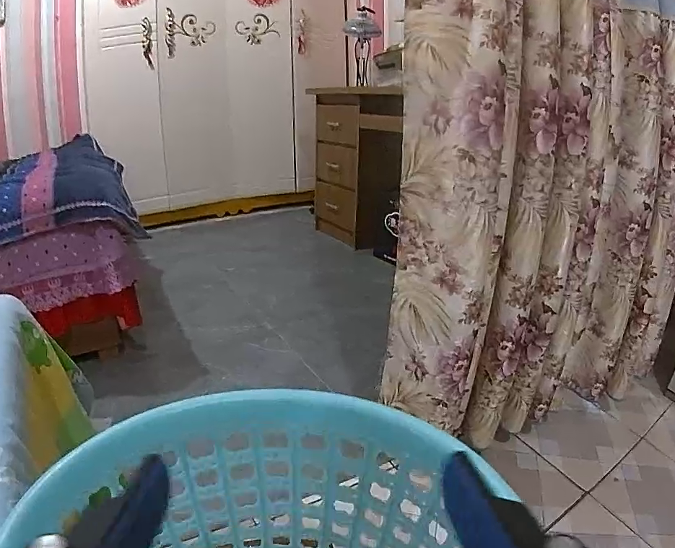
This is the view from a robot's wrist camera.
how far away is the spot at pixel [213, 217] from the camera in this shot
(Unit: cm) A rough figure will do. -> 253cm.
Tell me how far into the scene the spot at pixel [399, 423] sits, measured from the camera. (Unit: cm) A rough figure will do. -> That's 23cm.
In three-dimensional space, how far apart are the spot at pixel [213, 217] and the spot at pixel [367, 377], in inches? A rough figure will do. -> They're about 68in apart.
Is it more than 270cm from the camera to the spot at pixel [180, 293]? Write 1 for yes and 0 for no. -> 0
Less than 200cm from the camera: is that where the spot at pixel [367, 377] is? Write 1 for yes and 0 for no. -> 1
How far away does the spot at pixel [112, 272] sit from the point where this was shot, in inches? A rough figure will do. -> Roughly 38in from the viewpoint.
